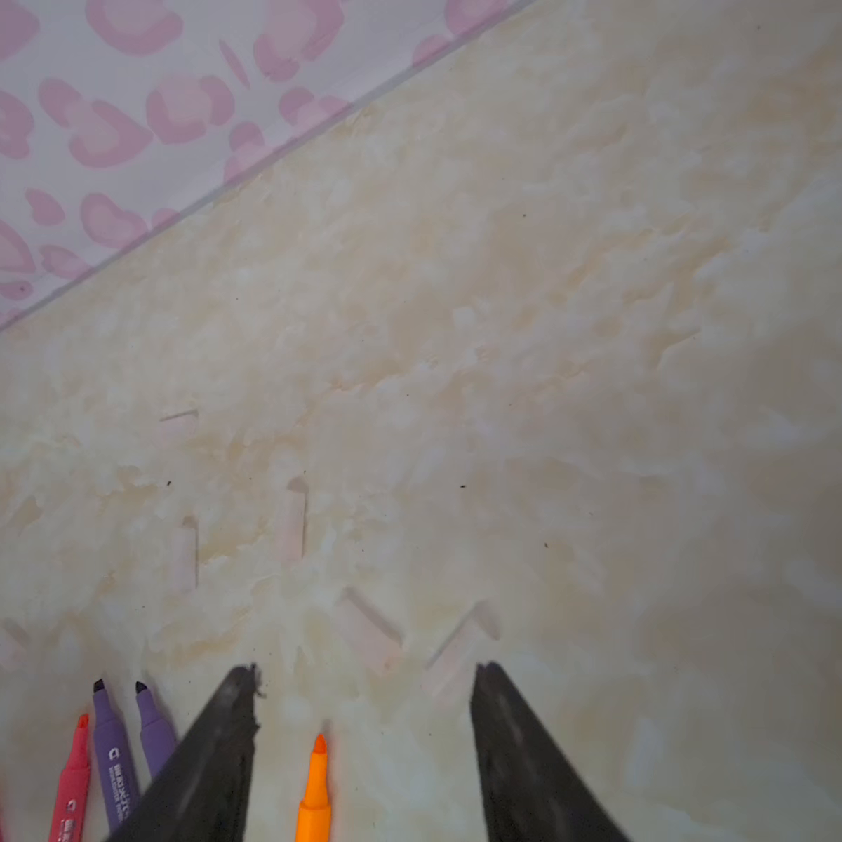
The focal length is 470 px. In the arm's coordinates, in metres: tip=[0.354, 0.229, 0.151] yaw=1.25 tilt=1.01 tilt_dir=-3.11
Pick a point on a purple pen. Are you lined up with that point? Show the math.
Purple pen: pixel (114, 761)
Spot straight below the gripper: (512, 677)
Error right in the image ≈ -0.219 m
Error up in the image ≈ -0.039 m
Image right, in the arm's axes = (cos(yaw), sin(yaw)) = (cos(1.25), sin(1.25)) = (0.315, 0.949)
Image up, in the arm's axes = (-sin(yaw), cos(yaw)) = (-0.949, 0.315)
Move = error right × image right + error up × image up = -0.219 × (0.315, 0.949) + (-0.039) × (-0.949, 0.315) = (-0.032, -0.220) m
New position = tip + move = (0.354, 0.229) + (-0.032, -0.220) = (0.322, 0.009) m
Length of the move = √((-0.032)² + (-0.220)²) = 0.222 m
Lined up (within 0.02 m)? 0.222 ≥ 0.02, so no
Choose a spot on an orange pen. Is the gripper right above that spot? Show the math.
Orange pen: pixel (316, 808)
Spot straight below the gripper: (512, 677)
Error right in the image ≈ -0.091 m
Error up in the image ≈ -0.049 m
Image right, in the arm's axes = (cos(yaw), sin(yaw)) = (cos(1.25), sin(1.25)) = (0.315, 0.949)
Image up, in the arm's axes = (-sin(yaw), cos(yaw)) = (-0.949, 0.315)
Move = error right × image right + error up × image up = -0.091 × (0.315, 0.949) + (-0.049) × (-0.949, 0.315) = (0.018, -0.102) m
New position = tip + move = (0.354, 0.229) + (0.018, -0.102) = (0.372, 0.127) m
Length of the move = √(0.018² + (-0.102)²) = 0.104 m
Lined up (within 0.02 m)? 0.104 ≥ 0.02, so no
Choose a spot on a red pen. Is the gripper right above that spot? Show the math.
Red pen: pixel (72, 791)
Spot straight below the gripper: (512, 677)
Error right in the image ≈ -0.250 m
Error up in the image ≈ -0.054 m
Image right, in the arm's axes = (cos(yaw), sin(yaw)) = (cos(1.25), sin(1.25)) = (0.315, 0.949)
Image up, in the arm's axes = (-sin(yaw), cos(yaw)) = (-0.949, 0.315)
Move = error right × image right + error up × image up = -0.250 × (0.315, 0.949) + (-0.054) × (-0.949, 0.315) = (-0.028, -0.254) m
New position = tip + move = (0.354, 0.229) + (-0.028, -0.254) = (0.326, -0.025) m
Length of the move = √((-0.028)² + (-0.254)²) = 0.256 m
Lined up (within 0.02 m)? 0.256 ≥ 0.02, so no
